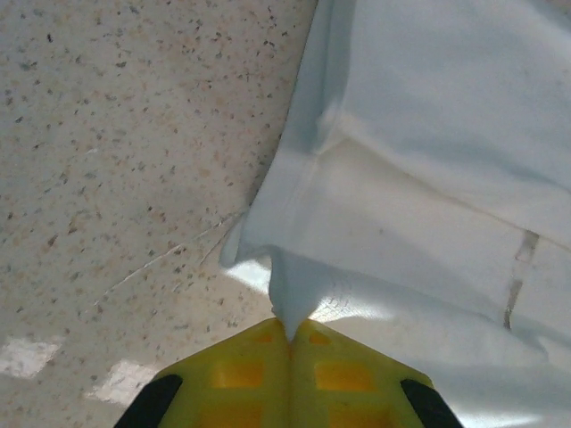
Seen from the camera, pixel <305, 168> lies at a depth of 0.178 m.
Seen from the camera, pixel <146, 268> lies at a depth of 0.156 m.
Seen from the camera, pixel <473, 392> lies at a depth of 0.210 m.
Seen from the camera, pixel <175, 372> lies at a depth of 0.065 m.
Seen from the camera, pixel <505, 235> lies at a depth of 0.218 m.
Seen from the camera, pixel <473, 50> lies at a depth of 0.205 m.
